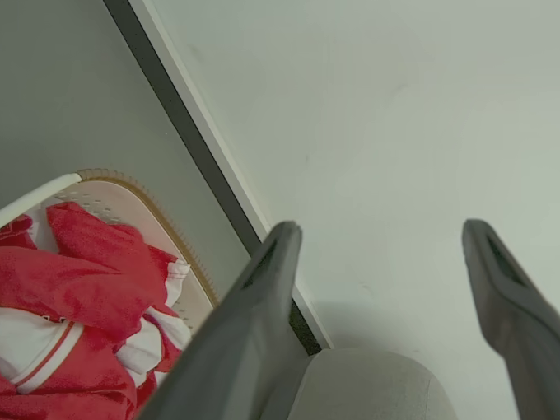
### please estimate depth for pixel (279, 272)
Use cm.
Its depth is about 9.4 cm.

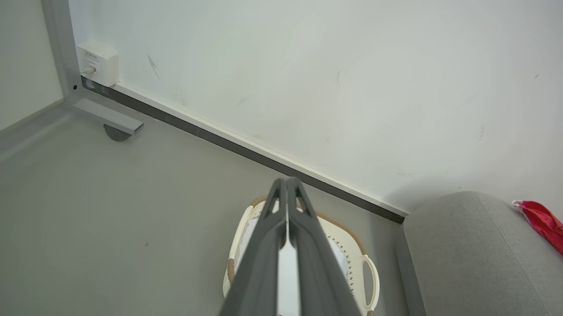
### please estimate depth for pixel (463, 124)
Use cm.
Its depth is about 57.9 cm.

